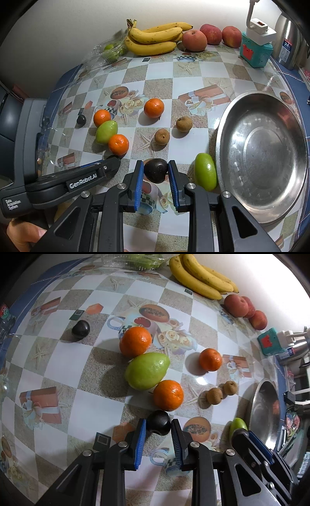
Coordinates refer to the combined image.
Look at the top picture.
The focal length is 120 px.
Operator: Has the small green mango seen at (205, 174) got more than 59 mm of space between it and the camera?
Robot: yes
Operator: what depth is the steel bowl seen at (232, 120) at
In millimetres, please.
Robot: 164 mm
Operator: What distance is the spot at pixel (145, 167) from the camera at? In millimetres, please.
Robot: 123 mm
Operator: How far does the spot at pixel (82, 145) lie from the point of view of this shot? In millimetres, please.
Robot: 251 mm
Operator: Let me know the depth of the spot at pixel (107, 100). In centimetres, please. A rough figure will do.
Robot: 28 cm
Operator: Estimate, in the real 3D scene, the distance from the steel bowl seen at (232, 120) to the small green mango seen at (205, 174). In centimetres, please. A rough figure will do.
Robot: 10 cm
